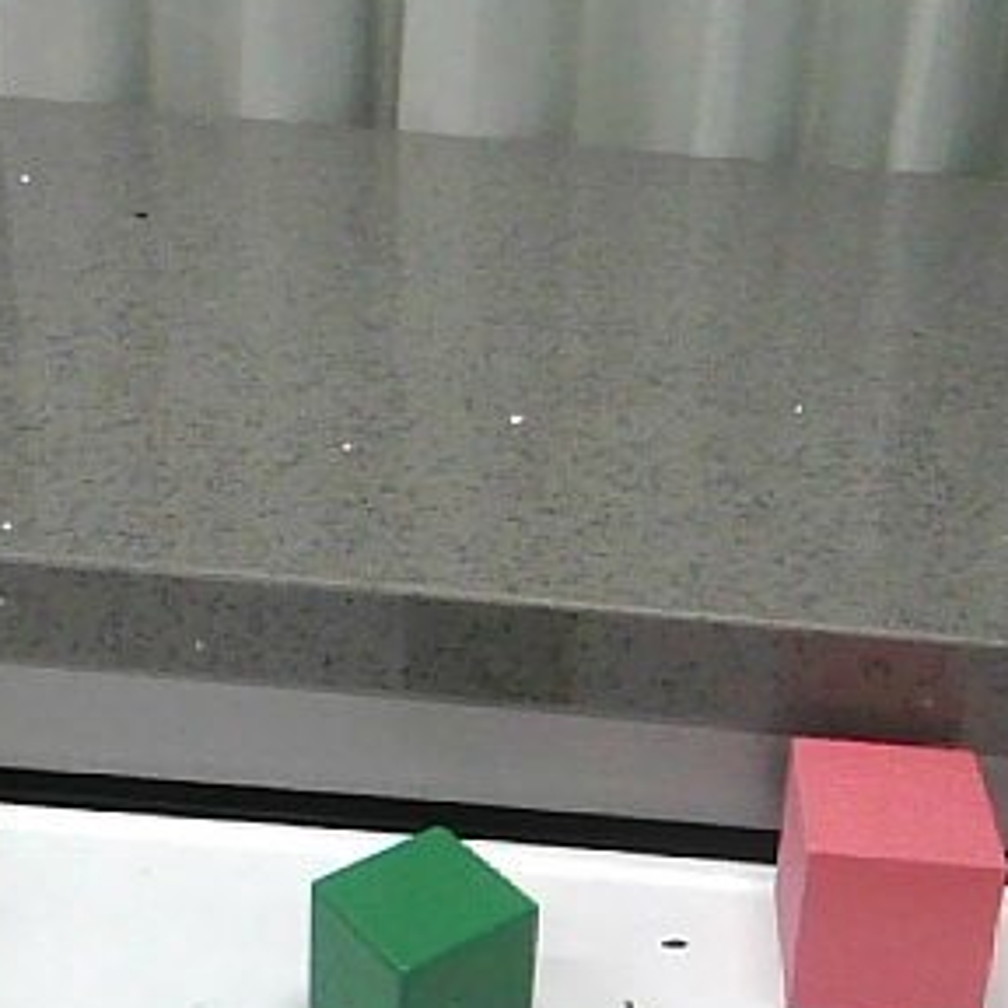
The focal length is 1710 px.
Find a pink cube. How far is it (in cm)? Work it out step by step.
Location: (894, 855)
Edge pixels: (777, 872), (1004, 891)
Span in pixels = √((1004 - 777)² + (891 - 872)²) = 228 px
Physical span ≈ 6.9 cm
Depth = focal length · physical span / span in pixels = 1710 · 6.9 / 228 = 51.8 cm
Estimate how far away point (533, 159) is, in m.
1.14
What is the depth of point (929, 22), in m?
1.14
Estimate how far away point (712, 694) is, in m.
0.58
